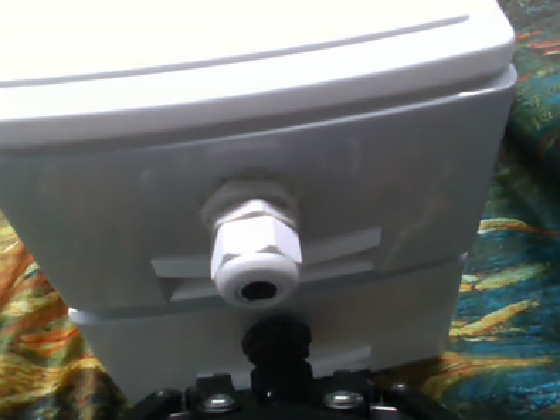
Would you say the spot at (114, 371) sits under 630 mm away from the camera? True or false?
true
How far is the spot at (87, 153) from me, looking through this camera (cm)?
I'd say 18.7 cm.
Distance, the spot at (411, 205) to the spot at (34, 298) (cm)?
About 23.1 cm.
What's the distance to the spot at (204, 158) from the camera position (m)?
I'd estimate 0.190 m.
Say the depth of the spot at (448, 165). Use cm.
The depth is 21.0 cm.
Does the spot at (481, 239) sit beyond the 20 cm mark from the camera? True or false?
true
